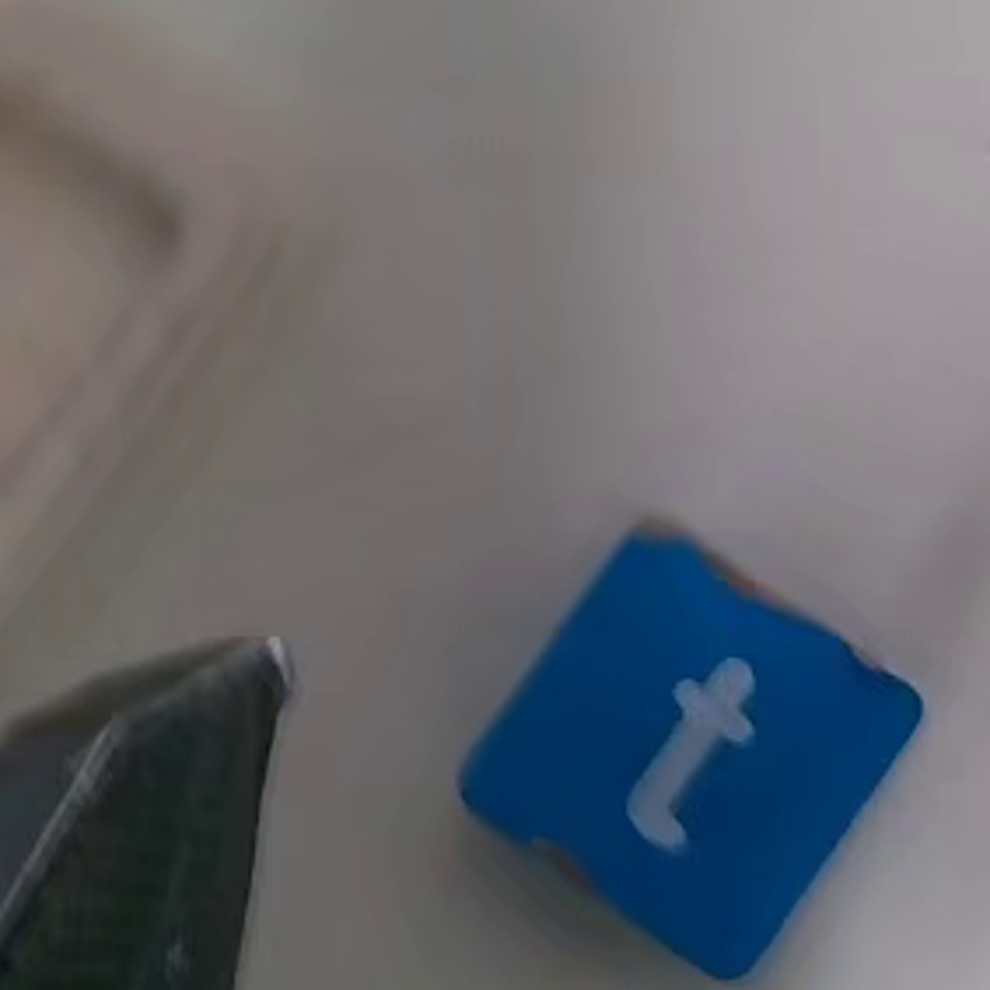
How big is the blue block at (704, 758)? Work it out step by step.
Physical span ≈ 3.1 cm
Edges: (546, 651), (835, 848)
Apparent span = √((835 - 546)² + (848 - 651)²) = 350 px
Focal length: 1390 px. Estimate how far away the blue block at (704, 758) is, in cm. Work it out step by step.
Depth = focal length · physical span / apparent span = 1390 · 3.1 / 350 = 12.3 cm
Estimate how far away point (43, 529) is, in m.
0.13
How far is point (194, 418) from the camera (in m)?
0.13
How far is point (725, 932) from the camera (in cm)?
12.0
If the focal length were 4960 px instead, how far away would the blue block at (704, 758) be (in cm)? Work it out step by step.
Depth = focal length · physical span / apparent span = 4960 · 3.1 / 350 = 43.9 cm
